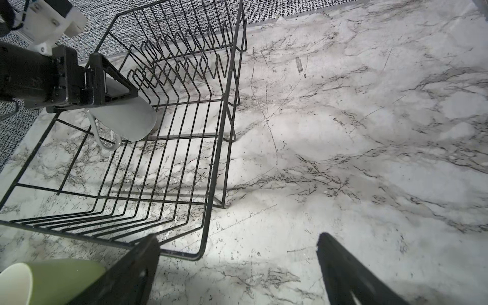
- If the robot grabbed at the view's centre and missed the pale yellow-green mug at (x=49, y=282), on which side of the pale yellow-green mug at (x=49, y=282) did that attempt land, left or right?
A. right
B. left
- A
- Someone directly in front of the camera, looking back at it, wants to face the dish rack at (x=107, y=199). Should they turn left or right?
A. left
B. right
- B
